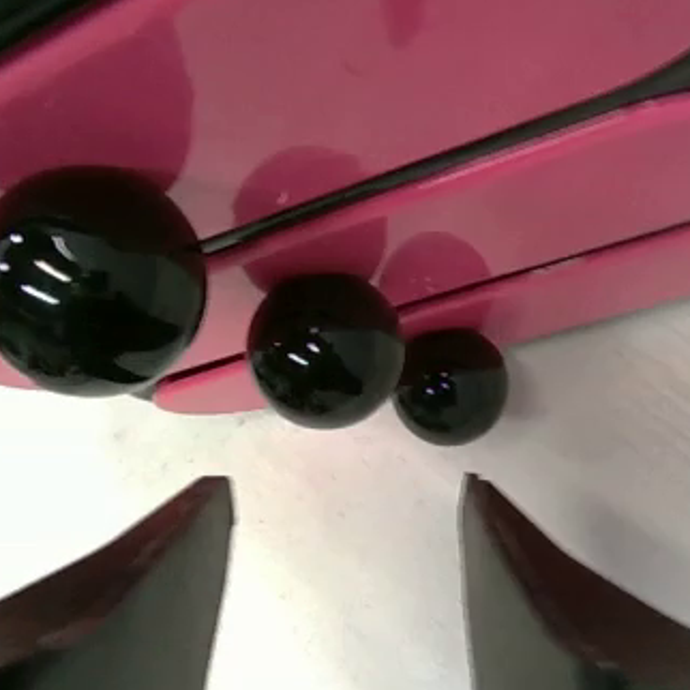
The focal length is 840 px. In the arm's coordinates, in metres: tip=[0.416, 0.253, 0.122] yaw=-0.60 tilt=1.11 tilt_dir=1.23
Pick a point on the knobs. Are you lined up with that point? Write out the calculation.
Knobs: at (322, 348)
Where the gripper would land, going straight down: (522, 516)
Error right in the picture ≈ -0.002 m
Error up in the picture ≈ 0.026 m
Picture right, in the arm's axes = (cos(yaw), sin(yaw)) = (cos(-0.60), sin(-0.60)) = (0.825, -0.565)
Picture up, in the arm's axes = (-sin(yaw), cos(yaw)) = (0.565, 0.825)
Move = error right × picture right + error up × picture up = -0.002 × (0.825, -0.565) + 0.026 × (0.565, 0.825) = (0.013, 0.023) m
New position = tip + move = (0.416, 0.253) + (0.013, 0.023) = (0.429, 0.276) m
Length of the move = √(0.013² + 0.023²) = 0.026 m
Lined up (within 0.02 m)? 0.026 ≥ 0.02, so no
